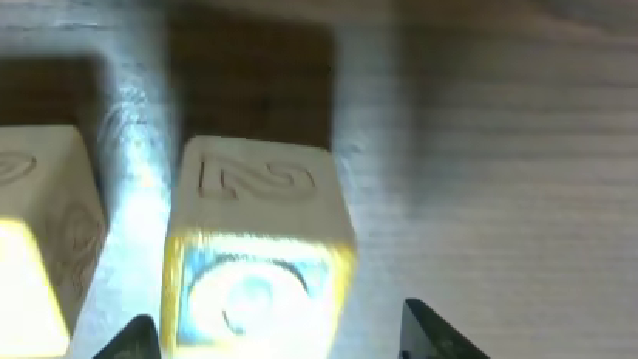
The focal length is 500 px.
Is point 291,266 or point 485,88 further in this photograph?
point 485,88

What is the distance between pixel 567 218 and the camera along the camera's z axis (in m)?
0.122

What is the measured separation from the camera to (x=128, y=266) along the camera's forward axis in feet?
0.375

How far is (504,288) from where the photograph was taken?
13.2 cm

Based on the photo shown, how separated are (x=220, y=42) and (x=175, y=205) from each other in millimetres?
31

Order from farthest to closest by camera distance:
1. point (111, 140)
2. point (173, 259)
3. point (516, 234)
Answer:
1. point (516, 234)
2. point (111, 140)
3. point (173, 259)

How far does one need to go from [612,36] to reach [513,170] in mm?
31

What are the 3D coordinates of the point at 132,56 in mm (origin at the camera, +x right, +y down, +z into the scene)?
(-34, -22, 88)

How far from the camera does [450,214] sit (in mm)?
117

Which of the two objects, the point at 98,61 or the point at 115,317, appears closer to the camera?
the point at 98,61

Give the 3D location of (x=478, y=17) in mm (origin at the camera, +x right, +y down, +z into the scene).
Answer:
(28, -29, 92)

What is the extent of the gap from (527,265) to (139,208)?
0.093 meters

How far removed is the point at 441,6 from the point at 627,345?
11.7 cm

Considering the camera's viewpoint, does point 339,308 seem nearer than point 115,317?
Yes

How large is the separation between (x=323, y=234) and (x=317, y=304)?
0.012m

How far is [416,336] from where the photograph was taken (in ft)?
0.284

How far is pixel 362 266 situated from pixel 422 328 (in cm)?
4.0

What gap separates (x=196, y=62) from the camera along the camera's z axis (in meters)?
0.090

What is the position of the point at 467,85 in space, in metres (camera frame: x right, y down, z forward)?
(0.028, -0.018, 0.100)

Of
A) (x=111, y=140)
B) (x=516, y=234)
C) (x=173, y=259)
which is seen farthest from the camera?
(x=516, y=234)

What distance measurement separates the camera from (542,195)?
0.383 feet

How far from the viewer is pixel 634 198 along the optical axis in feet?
0.395

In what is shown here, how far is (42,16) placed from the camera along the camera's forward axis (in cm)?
8.1
